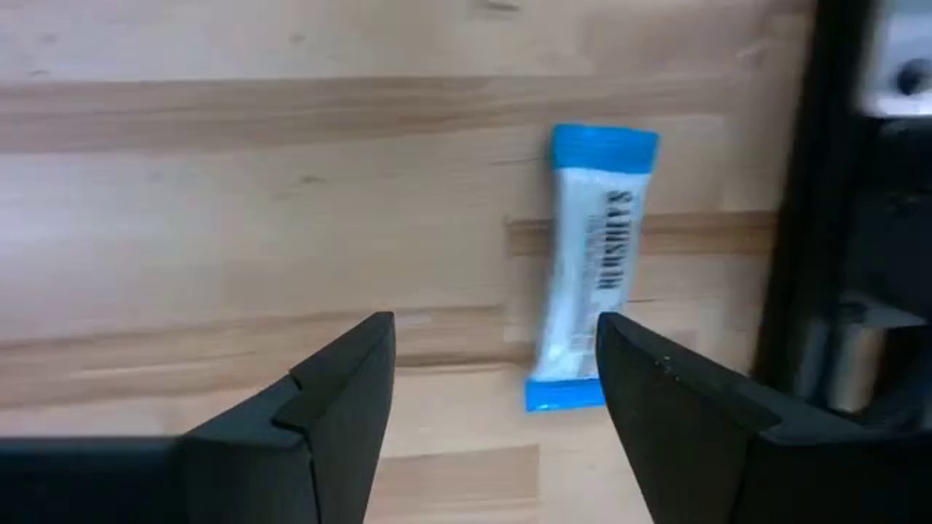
Input: How far must I translate sideways so my jaws align with the blue-and-white wrapped candy bar at column 591, row 270, in centimeters? Number only. Use signs: + is right.
Output: 2.9
Input: how much do we translate the arm in the plane perpendicular to the gripper's axis to target the black frame rail at column 836, row 219
Give it in centimeters. Number only. Positive means right and down.
Output: (10.2, -1.7)
Input: How much farther forward along the approach axis is the black frame rail at column 836, row 219 than the fingertips, in centimeters? Number only.
Output: 4.2
Input: How much further along its pointing direction must the tool tip go to reach the level of the blue-and-white wrapped candy bar at column 591, row 270, in centimeters? Number only.
Output: 4.2
